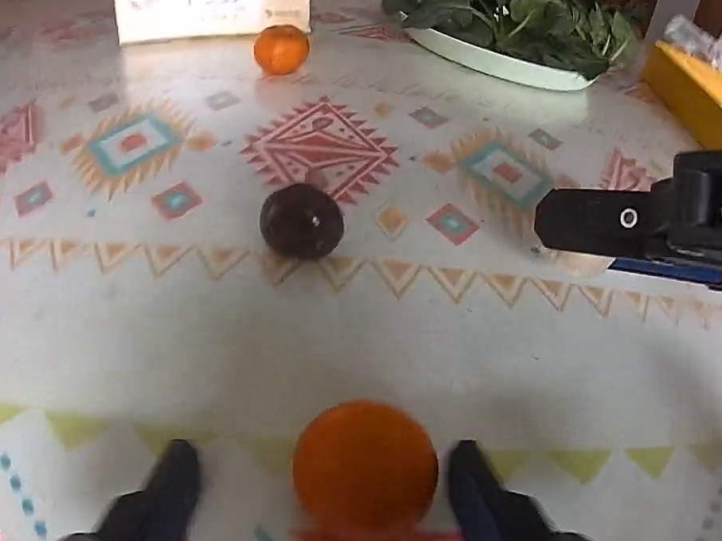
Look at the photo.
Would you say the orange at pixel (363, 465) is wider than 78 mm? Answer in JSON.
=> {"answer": false}
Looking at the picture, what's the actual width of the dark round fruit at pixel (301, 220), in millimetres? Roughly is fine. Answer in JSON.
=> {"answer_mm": 29}
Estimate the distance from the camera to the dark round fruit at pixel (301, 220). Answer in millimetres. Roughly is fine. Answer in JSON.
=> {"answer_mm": 158}
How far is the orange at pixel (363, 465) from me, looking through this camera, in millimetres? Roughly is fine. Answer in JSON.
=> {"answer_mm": 104}
